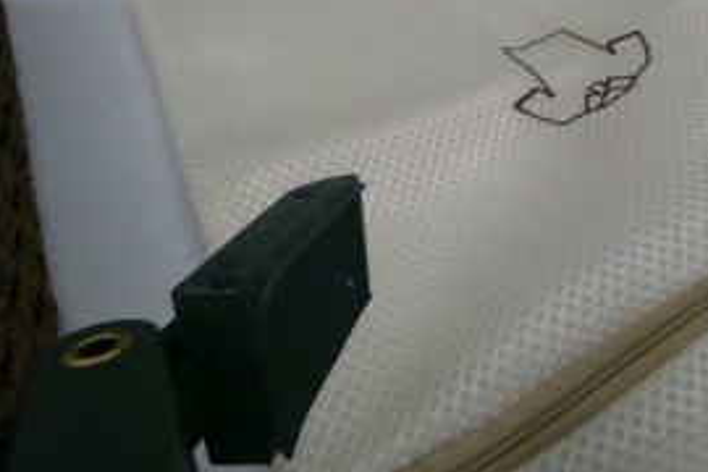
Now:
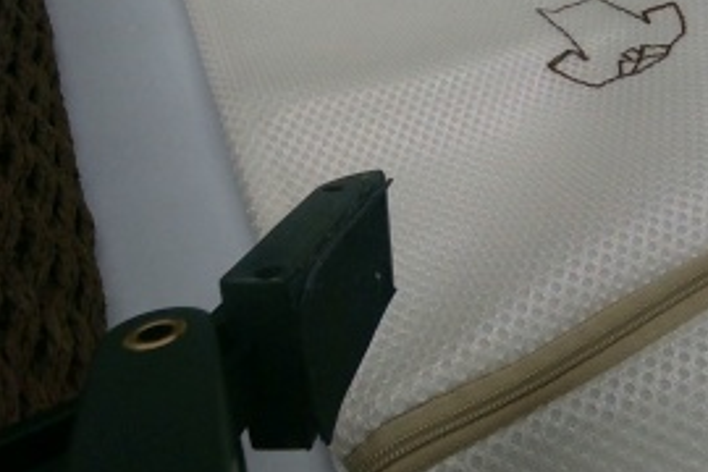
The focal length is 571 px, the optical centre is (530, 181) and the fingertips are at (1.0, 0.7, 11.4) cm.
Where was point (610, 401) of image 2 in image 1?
[617, 437]
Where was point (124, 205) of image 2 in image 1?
[89, 286]
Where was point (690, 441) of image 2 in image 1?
out of view
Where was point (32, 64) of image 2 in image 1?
out of view
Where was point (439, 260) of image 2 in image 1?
[406, 320]
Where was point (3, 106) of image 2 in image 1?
out of view
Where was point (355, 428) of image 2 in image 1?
out of view
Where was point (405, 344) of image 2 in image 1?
[368, 415]
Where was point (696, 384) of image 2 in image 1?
[704, 412]
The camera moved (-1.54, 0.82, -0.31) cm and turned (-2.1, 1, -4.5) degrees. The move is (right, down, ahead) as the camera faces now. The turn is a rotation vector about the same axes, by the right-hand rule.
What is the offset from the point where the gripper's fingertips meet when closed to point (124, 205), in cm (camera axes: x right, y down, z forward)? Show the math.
Match in image 1: (89, 286)
Lens distortion: small
With the camera's turn undone = (89, 286) rotated by (2.1, -1, 4.5) degrees = (69, 230)
Shift in x = 69 - 124 = -55 px
Pixels from centre = 69 - 530 = -461 px
Depth = (focal length · move right - pixels from centre · move ahead) / shift = (571 · (-1.54) - (-461) · (-0.31)) / (-55) = (-879.34 - 142.91) / (-55) = -1022.25 / (-55) = 18.6 cm
Right of the camera = (x - centre x) · depth / focal length = (124 - 530) · 18.6 / 571 = -13.2 cm
Down from the camera = (y - centre y) · depth / focal length = (205 - 181) · 18.6 / 571 = 0.8 cm
Offset = (right, down, depth) - fingertips = (-13.2, 0.8, 18.6) - (1.0, 0.7, 11.4) = (-14.2, 0.1, 7.2) cm
Between the fingers? no
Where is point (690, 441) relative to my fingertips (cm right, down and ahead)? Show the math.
Match in image 1: out of view, so can't triangulate
Depth by eye ≈ 14.5 cm
Right of the camera = (x - centre x) · depth / focal length = (690 - 530) · 14.5 / 571 = 4.1 cm
Down from the camera = (y - centre y) · depth / focal length = (441 - 181) · 14.5 / 571 = 6.6 cm
Offset = (right, down, depth) - fingertips = (4.1, 6.6, 14.5) - (1.0, 0.7, 11.4) = (3.1, 5.9, 3.1) cm
Between the fingers? no
